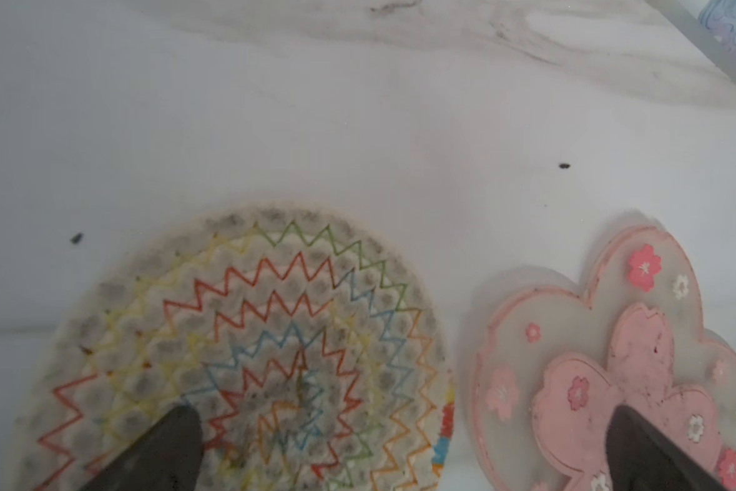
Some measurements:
Along the camera's viewing axis, the beige woven coaster seen at (231, 381) is 103 millimeters out.
Aiming the tool tip at the beige woven coaster seen at (231, 381) without moving forward requires 41 millimeters to the left and 4 millimeters up.
